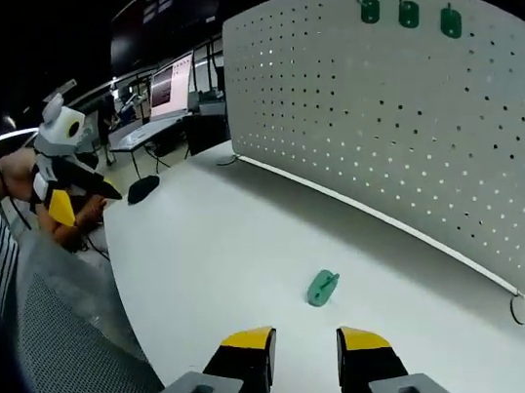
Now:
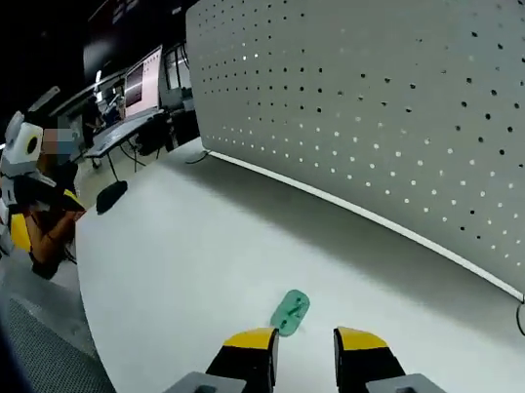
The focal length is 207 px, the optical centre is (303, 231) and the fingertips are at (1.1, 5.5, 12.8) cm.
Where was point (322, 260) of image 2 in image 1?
[344, 250]
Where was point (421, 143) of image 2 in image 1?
[425, 158]
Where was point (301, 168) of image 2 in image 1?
[325, 175]
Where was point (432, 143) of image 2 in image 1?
[434, 158]
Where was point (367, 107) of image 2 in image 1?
[382, 127]
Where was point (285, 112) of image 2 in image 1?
[313, 126]
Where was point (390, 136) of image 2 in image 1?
[401, 151]
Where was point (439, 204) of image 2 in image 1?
[439, 207]
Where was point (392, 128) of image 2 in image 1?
[402, 145]
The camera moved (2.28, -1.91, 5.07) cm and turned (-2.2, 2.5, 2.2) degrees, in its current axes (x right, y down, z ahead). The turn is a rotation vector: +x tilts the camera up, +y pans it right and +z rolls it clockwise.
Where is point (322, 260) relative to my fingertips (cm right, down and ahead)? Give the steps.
Match in image 1: (344, 250)
Lens distortion: small
Corrected for the turn = (344, 250) rotated by (2.2, -2.5, -2.2) degrees = (335, 240)
Shift in y = 240 - 260 = -20 px
Pixels from centre = 240 - 231 = 9 px
Depth = (focal length × move down - pixels from centre × move ahead) / shift = (207 × (-1.91) - 9 × 5.07) / (-20) = (-395.37 - 45.63) / (-20) = -441 / (-20) = 22.1 cm
Right of the camera = (x - centre x) × depth / focal length = (322 - 303) × 22.1 / 207 = 2.0 cm
Down from the camera = (y - centre y) × depth / focal length = (260 - 231) × 22.1 / 207 = 3.1 cm
From the fingertips = (right, down, depth) - fingertips = (2.0, 3.1, 22.1) - (1.1, 5.5, 12.8) = (0.9, -2.4, 9.3) cm
Between the fingers? no
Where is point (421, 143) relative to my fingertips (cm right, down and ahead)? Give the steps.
Match in image 1: (425, 158)
Lens distortion: too large to triangulate
Depth by eye ≈ 17.0 cm
Right of the camera ≈ 11.8 cm
Down from the camera ≈ -8.9 cm
From the fingertips = (right, down, depth) - fingertips = (11.8, -8.9, 17.0) - (1.1, 5.5, 12.8) = (10.7, -14.4, 4.2) cm
Between the fingers? no
